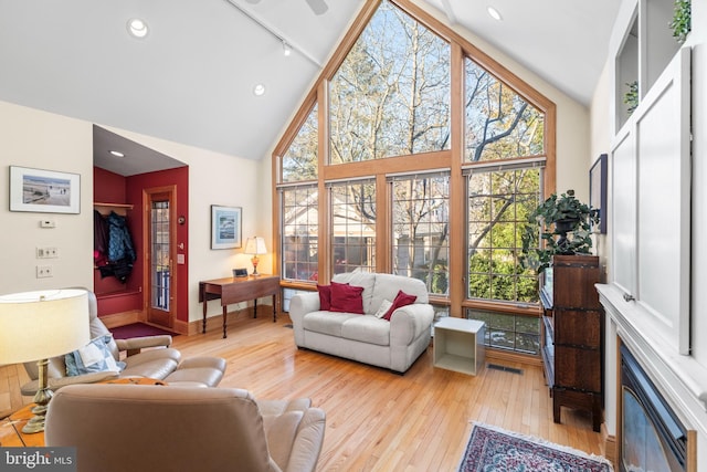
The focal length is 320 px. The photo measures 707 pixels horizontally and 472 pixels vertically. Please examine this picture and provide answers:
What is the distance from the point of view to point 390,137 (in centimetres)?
425

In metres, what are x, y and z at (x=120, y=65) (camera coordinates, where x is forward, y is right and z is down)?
(3.18, -2.30, -1.68)

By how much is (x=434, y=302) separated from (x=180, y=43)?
156 inches

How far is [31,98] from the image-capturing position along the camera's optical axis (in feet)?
9.86

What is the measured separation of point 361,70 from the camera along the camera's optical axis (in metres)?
4.50

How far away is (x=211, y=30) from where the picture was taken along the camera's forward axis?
3.40m

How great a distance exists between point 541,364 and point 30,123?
5543 millimetres

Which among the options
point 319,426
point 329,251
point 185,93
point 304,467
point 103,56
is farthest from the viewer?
point 329,251

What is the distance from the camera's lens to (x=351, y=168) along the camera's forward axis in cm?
443

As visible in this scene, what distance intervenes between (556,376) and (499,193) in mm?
1939

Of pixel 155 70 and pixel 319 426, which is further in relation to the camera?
pixel 155 70

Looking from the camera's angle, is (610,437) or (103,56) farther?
(103,56)

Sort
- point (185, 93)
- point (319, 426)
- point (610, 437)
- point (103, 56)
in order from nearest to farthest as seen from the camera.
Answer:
point (319, 426) < point (610, 437) < point (103, 56) < point (185, 93)

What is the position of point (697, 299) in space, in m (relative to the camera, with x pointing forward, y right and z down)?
(0.90, 0.96, 0.18)

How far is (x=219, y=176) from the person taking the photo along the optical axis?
4.73m

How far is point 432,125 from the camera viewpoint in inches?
156

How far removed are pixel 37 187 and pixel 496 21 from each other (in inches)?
180

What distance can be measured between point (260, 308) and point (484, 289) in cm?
347

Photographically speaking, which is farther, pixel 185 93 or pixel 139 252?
pixel 139 252

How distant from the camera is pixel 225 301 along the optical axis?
13.8ft

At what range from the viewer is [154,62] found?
3.31m

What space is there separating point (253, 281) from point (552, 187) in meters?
3.84

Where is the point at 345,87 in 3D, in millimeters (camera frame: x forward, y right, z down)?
(4645, -120, -2141)
